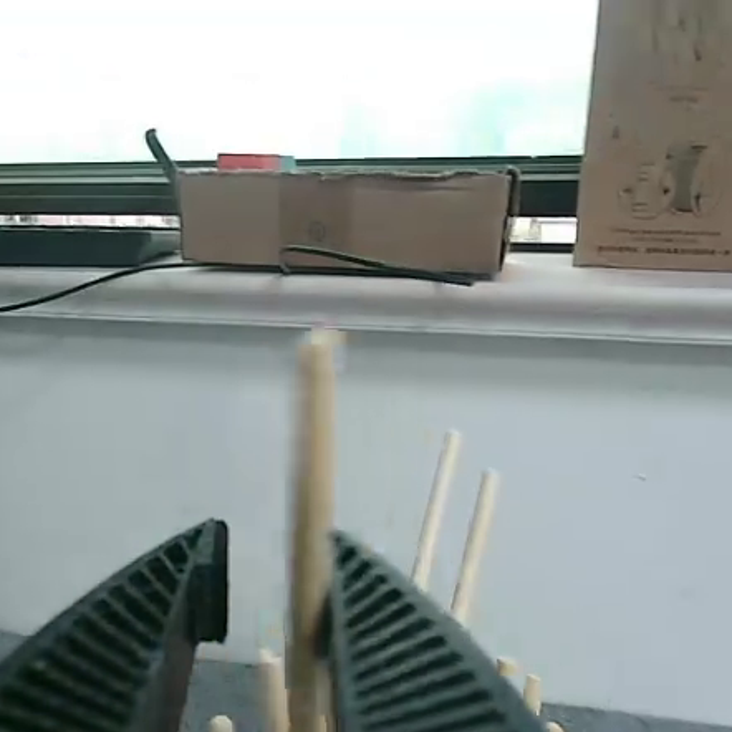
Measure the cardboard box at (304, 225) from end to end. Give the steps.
True size ≈ 17.8 cm
Opposite edges: (181, 225), (509, 225)
Apparent size = 509 − 181 = 328 px
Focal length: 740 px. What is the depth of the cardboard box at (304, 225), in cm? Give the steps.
Distance from the camera = focal length × true size / apparent size = 740 × 17.8 / 328 = 40.2 cm
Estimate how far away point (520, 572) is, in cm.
46.5
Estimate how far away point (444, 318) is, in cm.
40.1
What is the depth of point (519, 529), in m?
0.458
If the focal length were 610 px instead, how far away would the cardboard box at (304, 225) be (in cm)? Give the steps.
Distance from the camera = focal length × true size / apparent size = 610 × 17.8 / 328 = 33.1 cm
